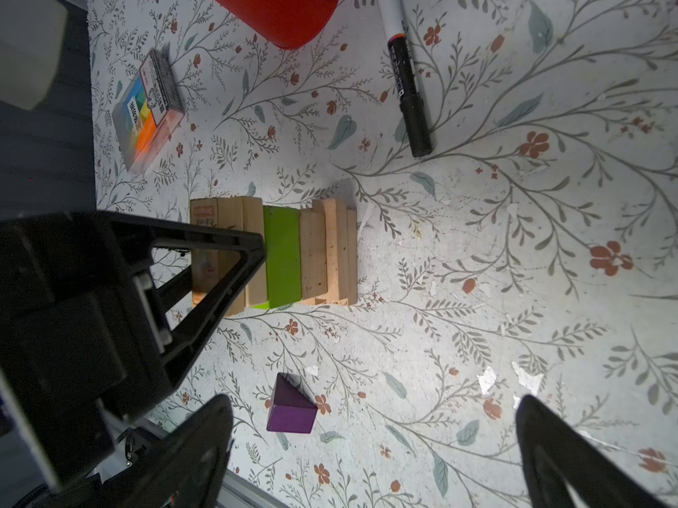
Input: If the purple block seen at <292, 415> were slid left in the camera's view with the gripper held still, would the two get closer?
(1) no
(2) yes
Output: 1
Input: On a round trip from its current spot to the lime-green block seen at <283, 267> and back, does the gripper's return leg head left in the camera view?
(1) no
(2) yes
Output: 1
